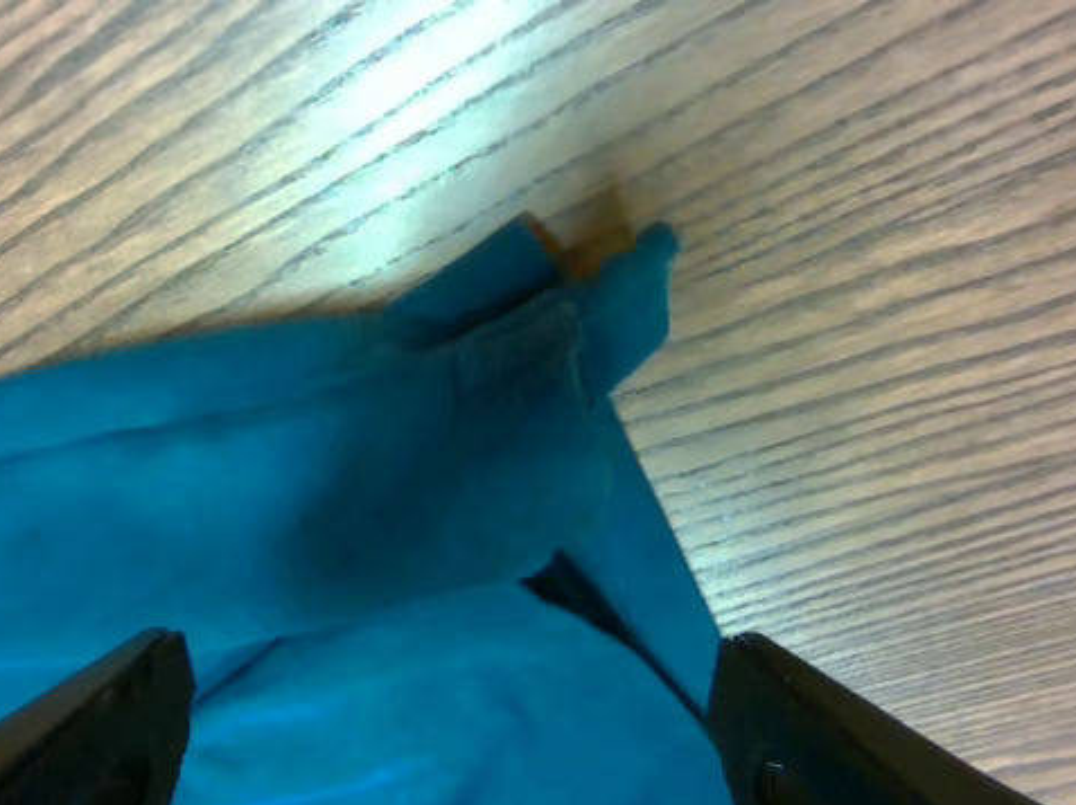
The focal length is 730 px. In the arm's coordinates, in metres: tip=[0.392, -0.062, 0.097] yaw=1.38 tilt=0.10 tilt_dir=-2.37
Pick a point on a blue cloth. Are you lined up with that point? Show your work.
Blue cloth: pixel (292, 488)
Going straight down, the gripper lands at: (483, 400)
Error right in the picture: about -0.052 m
Error up in the picture: about -0.027 m
Picture right, in the arm's axes = (cos(yaw), sin(yaw)) = (cos(1.38), sin(1.38)) = (0.190, 0.982)
Picture up, in the arm's axes = (-sin(yaw), cos(yaw)) = (-0.982, 0.190)
Move = error right * picture right + error up * picture up = -0.052 * (0.190, 0.982) + (-0.027) * (-0.982, 0.190) = (0.017, -0.056) m
Goal = tip + move = (0.392, -0.062) + (0.017, -0.056) = (0.409, -0.118) m
Distance to move = sqrt(0.017^2 + (-0.056)^2) = 0.059 m
Lined up (within 0.02 m)? 0.059 >= 0.02, so no
